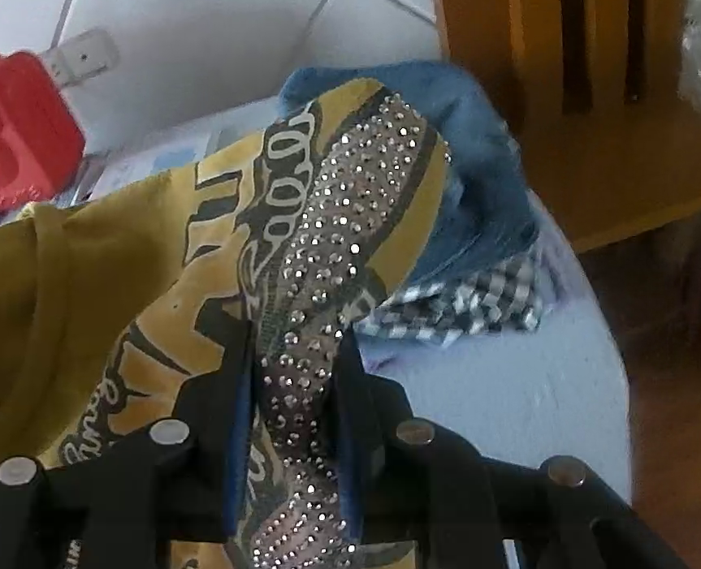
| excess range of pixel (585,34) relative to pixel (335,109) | 655 mm |
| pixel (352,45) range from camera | 846 mm |
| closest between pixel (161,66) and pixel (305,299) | pixel (305,299) |
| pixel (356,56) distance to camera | 865 mm |
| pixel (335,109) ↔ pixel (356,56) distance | 843 mm |
